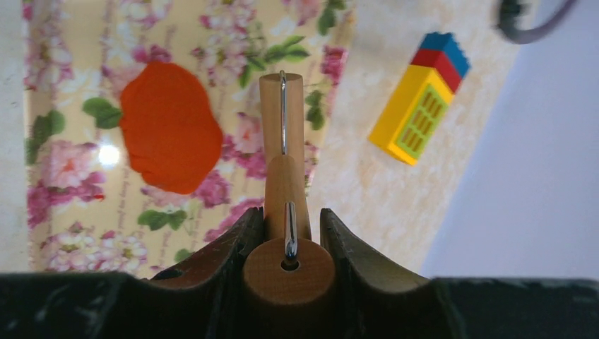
1. Distance from the surface at (121, 74) to the surface at (393, 171)? (Unit: inches) Number only.
12.8
2. How big is the depth gap between the surface at (393, 171) and the surface at (40, 39)? (Unit: inches) Number only.
9.6
3. Tell me by how much the surface at (139, 276) is farther from the camera than the surface at (87, 229). (Unit: inches) Number only.
1.4
4. What is the distance between the camera and the surface at (121, 74)? (Unit: inches) Number only.
7.5
